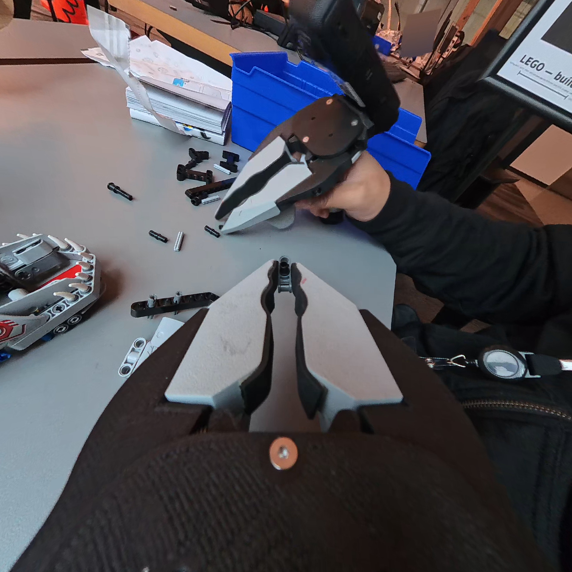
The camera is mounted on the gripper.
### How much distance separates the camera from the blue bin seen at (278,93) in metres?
About 0.31 m.

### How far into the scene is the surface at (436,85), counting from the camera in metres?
Close to 1.30 m.

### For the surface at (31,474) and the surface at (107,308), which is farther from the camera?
The surface at (107,308) is further away.

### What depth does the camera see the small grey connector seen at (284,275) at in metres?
Its depth is about 0.14 m.

